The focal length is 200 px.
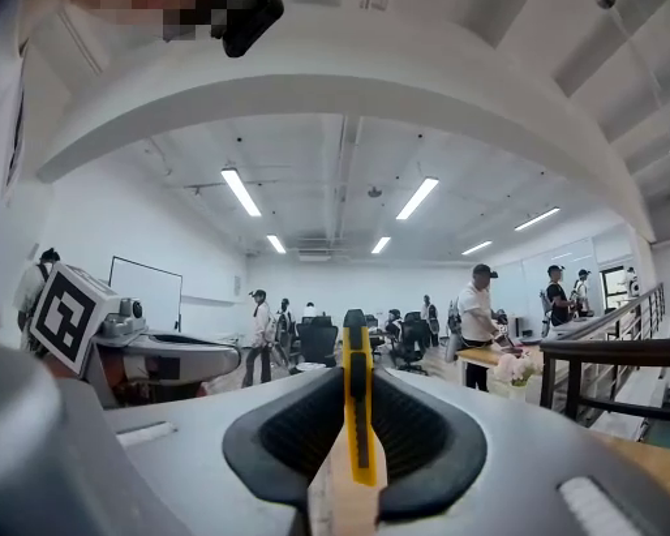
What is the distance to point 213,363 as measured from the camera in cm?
16.3

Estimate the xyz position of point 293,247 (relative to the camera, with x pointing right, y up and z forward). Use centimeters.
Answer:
(-125.4, 63.2, 597.6)

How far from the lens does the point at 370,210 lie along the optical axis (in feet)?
15.34

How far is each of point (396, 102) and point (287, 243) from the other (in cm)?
548.6

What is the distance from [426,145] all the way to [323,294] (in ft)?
15.17

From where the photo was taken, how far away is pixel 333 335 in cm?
283.0

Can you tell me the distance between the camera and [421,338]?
2.99 meters

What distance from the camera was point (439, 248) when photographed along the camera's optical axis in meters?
5.94

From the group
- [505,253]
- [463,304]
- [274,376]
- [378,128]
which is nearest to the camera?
[463,304]

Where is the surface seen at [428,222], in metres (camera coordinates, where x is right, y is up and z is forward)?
(2.664, 1.331, 5.211)

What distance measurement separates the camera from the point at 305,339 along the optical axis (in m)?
2.92

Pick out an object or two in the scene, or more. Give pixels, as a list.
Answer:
- knife [356,399]

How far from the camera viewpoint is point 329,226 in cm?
500.1

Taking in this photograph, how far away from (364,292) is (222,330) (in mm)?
4105

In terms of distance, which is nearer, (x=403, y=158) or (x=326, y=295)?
(x=403, y=158)

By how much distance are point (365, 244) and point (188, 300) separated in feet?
15.66

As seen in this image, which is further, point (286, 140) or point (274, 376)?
point (274, 376)

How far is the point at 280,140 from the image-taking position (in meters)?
2.50
